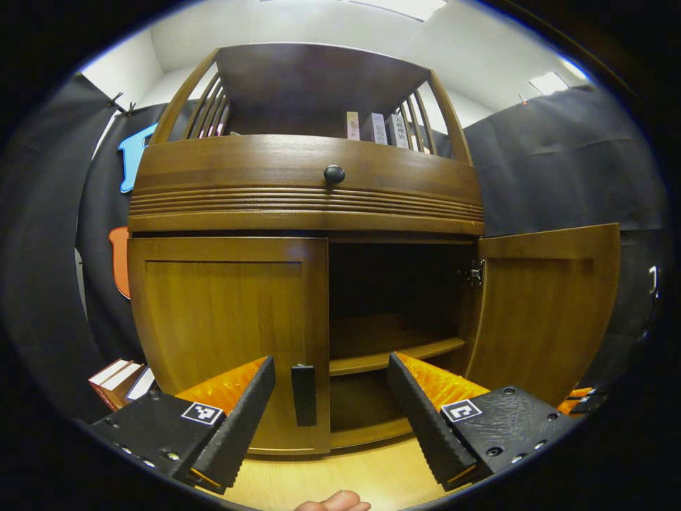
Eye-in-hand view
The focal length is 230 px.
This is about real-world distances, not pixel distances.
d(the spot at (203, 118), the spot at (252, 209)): 34 centimetres.
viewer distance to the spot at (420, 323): 44 centimetres.
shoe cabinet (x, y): (309, 191)
